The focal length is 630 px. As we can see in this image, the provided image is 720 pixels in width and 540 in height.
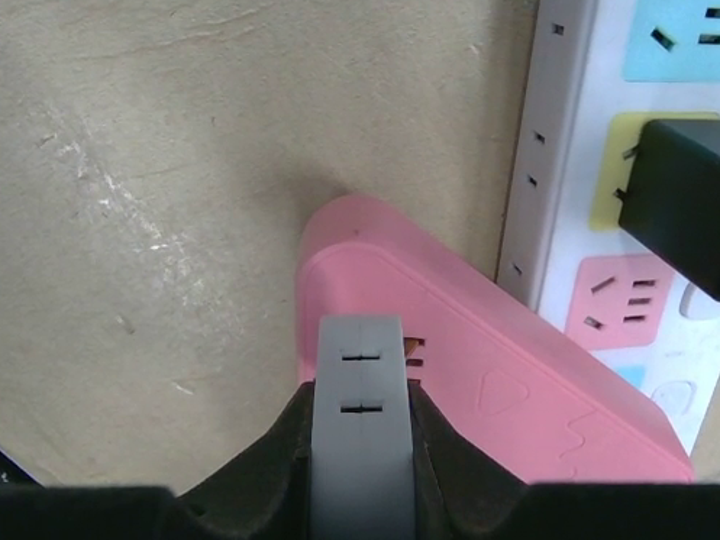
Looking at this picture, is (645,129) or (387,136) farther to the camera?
(387,136)

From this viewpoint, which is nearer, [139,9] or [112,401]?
[139,9]

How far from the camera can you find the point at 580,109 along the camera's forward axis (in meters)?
0.164

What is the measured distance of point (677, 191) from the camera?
154 mm

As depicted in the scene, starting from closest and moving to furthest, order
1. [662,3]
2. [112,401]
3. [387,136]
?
[662,3]
[387,136]
[112,401]

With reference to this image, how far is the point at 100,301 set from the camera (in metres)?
0.193

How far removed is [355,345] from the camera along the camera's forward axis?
0.409 ft

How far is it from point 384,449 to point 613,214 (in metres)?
0.112

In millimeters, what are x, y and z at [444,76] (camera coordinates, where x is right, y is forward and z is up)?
(24, 182, 56)

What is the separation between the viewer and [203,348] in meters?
0.207

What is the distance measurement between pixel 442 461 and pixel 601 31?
119mm

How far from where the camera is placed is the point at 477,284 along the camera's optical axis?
16.3 cm

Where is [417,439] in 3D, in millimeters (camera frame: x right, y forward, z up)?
(9, 102, -28)

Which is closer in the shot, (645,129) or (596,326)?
(645,129)

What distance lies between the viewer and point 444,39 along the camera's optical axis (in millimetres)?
177

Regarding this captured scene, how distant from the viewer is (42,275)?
18.6 centimetres

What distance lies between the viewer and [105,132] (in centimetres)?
17.2

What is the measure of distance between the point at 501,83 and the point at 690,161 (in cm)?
6.0

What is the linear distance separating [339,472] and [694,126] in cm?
13.0

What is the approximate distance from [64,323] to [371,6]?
130mm

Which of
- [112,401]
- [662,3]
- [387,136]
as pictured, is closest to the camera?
[662,3]

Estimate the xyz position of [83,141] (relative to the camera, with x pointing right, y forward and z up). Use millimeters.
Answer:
(-75, 172, 35)
